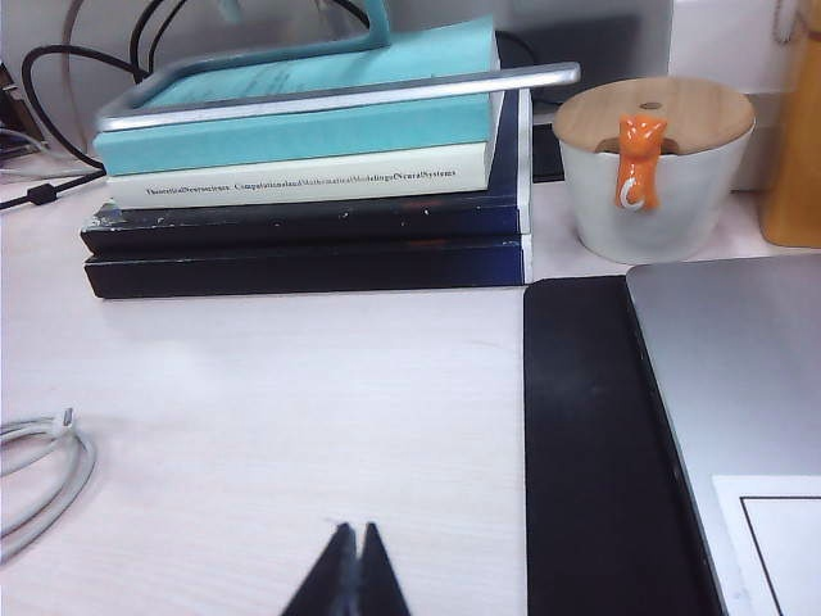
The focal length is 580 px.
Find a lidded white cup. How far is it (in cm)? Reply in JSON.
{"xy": [652, 166], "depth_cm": 29.5}
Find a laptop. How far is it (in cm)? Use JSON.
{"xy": [736, 385], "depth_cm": 25.7}
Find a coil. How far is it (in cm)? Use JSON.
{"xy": [40, 480], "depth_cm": 28.1}
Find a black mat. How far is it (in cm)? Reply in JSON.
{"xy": [598, 436], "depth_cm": 26.0}
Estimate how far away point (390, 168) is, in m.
0.356
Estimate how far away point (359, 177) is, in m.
0.361
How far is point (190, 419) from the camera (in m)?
0.302
